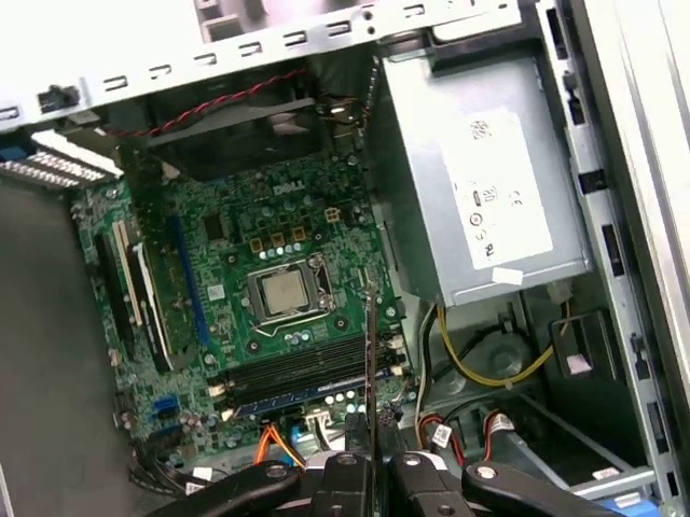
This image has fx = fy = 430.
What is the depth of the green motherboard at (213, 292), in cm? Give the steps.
Actual size ≈ 24.2 cm
Endpoints: (101, 316), (384, 256)
Size in pixels = √((384 − 101)² + (316 − 256)²) = 289 px
Distance = focal length × actual size / size in pixels = 430 × 24.2 / 289 = 36.0 cm
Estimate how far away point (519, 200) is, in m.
0.220
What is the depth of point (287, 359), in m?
0.354
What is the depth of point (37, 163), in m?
0.282
